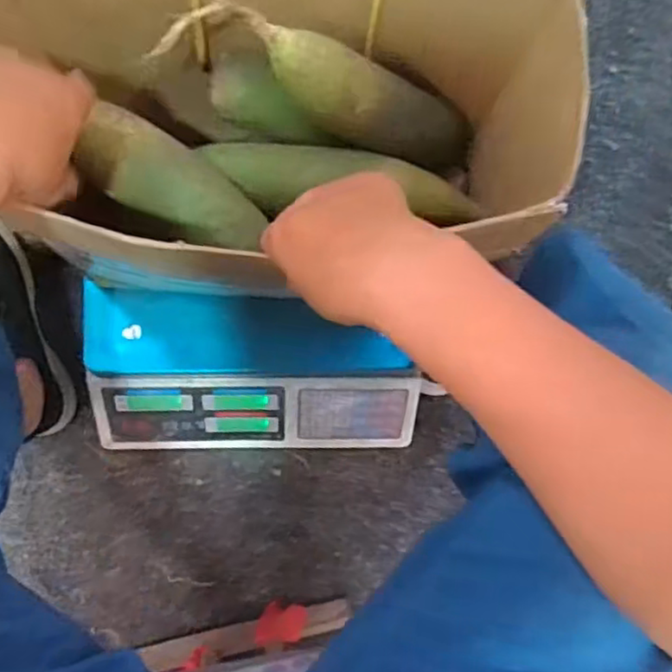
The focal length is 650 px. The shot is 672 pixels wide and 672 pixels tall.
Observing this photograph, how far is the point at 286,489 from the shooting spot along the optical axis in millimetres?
720

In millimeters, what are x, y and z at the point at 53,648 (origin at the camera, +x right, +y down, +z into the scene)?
(-155, 171, 333)

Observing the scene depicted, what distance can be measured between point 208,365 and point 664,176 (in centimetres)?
57.7

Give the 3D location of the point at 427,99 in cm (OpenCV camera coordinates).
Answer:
(7.1, -18.4, 54.9)

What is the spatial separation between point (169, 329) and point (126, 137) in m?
0.223

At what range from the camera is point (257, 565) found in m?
0.720

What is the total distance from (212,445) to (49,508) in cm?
19.9

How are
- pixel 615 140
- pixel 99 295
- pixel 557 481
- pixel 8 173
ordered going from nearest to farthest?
pixel 557 481 → pixel 8 173 → pixel 99 295 → pixel 615 140

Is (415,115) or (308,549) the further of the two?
(308,549)

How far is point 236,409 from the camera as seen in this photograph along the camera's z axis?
26.21 inches

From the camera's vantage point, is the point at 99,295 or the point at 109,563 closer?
the point at 99,295

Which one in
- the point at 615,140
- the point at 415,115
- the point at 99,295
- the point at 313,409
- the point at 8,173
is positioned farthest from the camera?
the point at 615,140

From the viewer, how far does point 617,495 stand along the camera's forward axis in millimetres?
247

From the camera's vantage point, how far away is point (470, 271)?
0.283 meters

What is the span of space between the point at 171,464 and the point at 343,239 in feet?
1.552

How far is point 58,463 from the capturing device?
2.309 ft

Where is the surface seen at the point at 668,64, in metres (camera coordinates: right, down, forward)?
(0.396, -0.317, 0.841)

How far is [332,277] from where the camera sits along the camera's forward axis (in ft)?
1.004

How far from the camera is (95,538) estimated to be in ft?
2.297

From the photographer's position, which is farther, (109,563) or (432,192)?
(109,563)

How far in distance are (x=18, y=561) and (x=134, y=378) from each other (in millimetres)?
257

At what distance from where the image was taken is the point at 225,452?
2.298 feet
